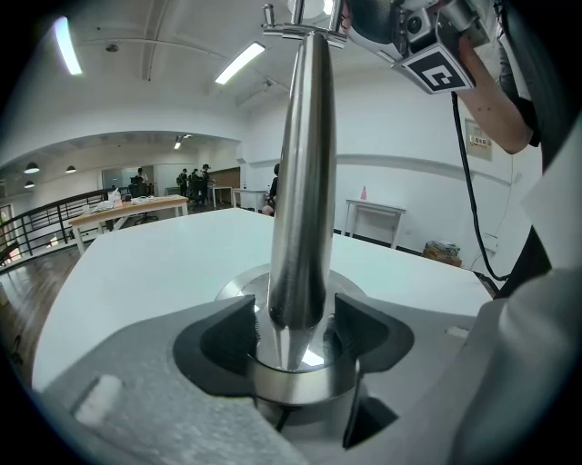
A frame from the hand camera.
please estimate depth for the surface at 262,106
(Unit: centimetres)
291.8 centimetres
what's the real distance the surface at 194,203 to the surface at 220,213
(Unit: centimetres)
533.6 centimetres
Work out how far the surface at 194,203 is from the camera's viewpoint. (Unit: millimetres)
4544 millimetres
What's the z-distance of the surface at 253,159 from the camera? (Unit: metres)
3.572 metres
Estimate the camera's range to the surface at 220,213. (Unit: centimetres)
54.8 centimetres
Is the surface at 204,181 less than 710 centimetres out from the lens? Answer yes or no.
yes
